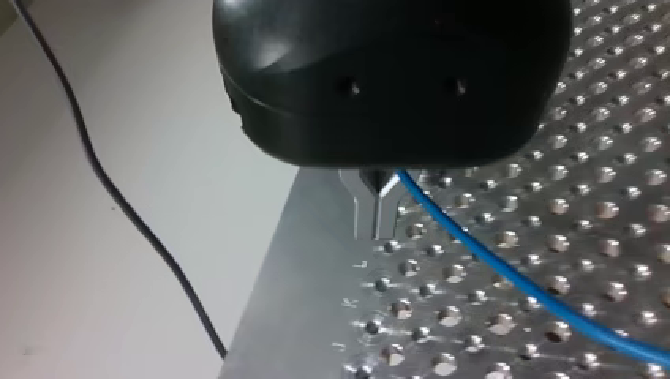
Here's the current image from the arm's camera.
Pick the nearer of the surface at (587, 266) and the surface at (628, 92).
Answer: The surface at (587, 266)
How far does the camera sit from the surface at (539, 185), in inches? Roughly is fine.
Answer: 9 in
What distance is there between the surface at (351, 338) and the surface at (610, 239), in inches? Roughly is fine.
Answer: 5 in
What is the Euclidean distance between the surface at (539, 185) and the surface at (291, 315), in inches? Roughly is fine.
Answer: 5 in
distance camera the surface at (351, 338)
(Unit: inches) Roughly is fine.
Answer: 8 in
